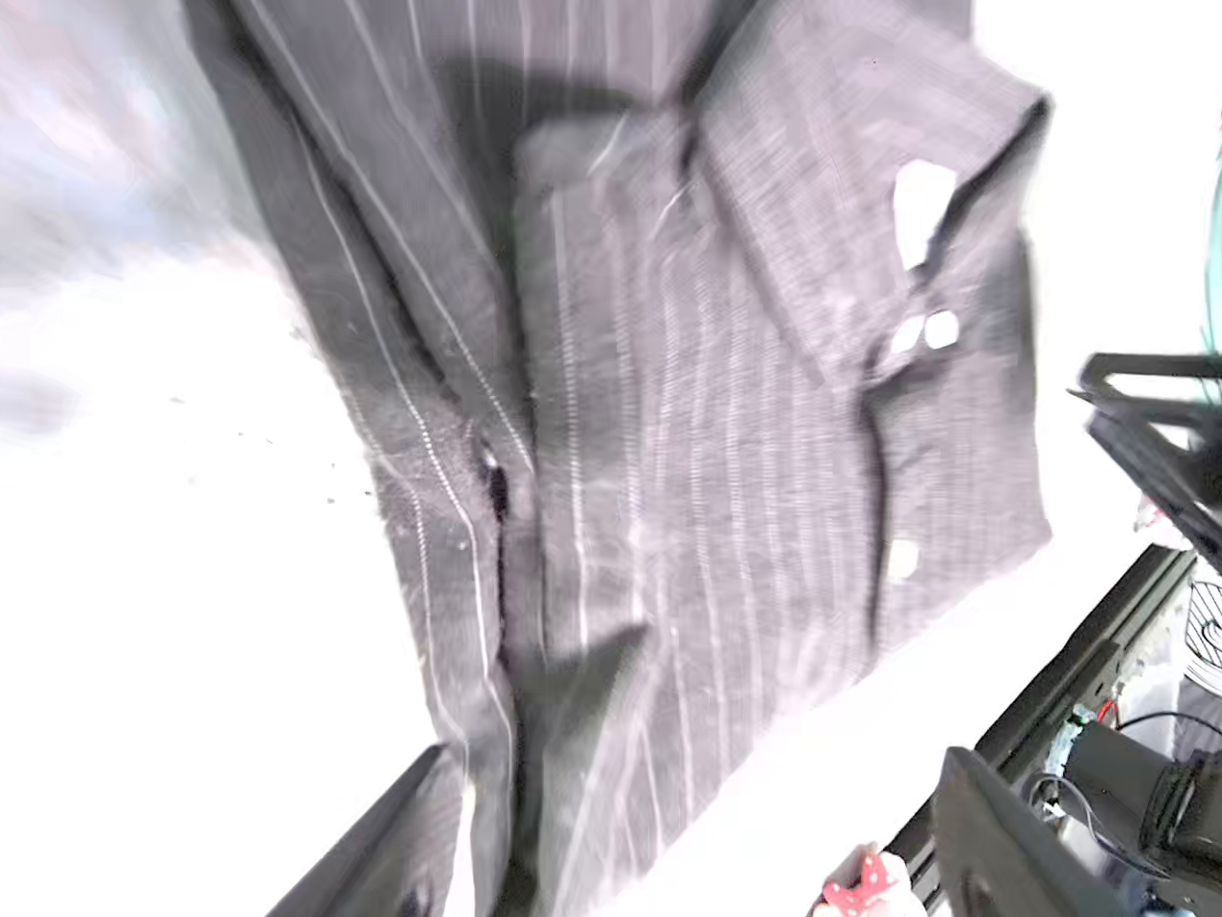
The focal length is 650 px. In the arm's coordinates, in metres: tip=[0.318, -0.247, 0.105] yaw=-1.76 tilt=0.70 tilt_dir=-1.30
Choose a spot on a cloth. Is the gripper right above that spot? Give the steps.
Cloth: at (589, 506)
Going straight down, the gripper lands at: (480, 568)
Error right in the picture ≈ 0.022 m
Error up in the picture ≈ 0.015 m
Picture right, in the arm's axes = (cos(yaw), sin(yaw)) = (cos(-1.76), sin(-1.76)) = (-0.188, -0.982)
Picture up, in the arm's axes = (-sin(yaw), cos(yaw)) = (0.982, -0.188)
Move = error right · picture right + error up · picture up = 0.022 · (-0.188, -0.982) + 0.015 · (0.982, -0.188) = (0.011, -0.024) m
Goal = tip + move = (0.318, -0.247) + (0.011, -0.024) = (0.329, -0.271) m
Length of the move = √(0.011² + (-0.024)²) = 0.026 m
Lined up (within 0.02 m)? 0.026 ≥ 0.02, so no
